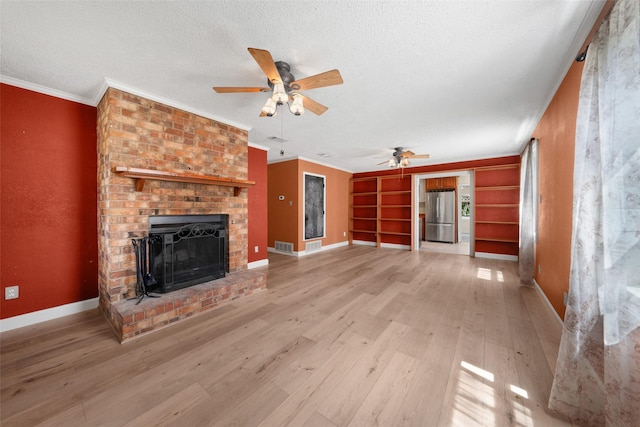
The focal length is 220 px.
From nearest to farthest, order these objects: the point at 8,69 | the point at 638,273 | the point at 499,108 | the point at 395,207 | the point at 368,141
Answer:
1. the point at 638,273
2. the point at 8,69
3. the point at 499,108
4. the point at 368,141
5. the point at 395,207

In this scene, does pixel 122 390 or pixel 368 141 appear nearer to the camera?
pixel 122 390

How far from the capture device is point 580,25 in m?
1.56

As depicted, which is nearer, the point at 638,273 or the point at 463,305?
the point at 638,273

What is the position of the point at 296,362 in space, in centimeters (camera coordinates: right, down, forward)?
(-17, 111, 167)

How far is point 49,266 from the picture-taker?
2.35m

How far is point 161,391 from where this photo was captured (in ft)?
4.62

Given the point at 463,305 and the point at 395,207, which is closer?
the point at 463,305

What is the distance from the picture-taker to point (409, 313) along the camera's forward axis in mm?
2467

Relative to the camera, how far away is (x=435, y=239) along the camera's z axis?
771 centimetres

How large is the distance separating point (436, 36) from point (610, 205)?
4.93ft

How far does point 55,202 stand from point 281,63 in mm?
2773

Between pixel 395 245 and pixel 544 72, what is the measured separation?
16.9ft

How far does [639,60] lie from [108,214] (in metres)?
3.88

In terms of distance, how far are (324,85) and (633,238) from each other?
6.60 feet

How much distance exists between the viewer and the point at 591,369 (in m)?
1.19

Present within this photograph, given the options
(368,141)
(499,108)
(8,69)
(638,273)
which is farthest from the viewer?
(368,141)

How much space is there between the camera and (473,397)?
1.36 m

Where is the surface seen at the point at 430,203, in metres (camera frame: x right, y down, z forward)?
(3.82, -0.35, 7.77)

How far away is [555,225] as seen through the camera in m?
2.38

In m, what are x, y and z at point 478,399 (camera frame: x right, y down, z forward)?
(0.95, 1.12, 1.35)

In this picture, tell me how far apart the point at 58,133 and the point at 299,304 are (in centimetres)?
322

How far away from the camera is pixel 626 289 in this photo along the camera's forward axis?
105 cm
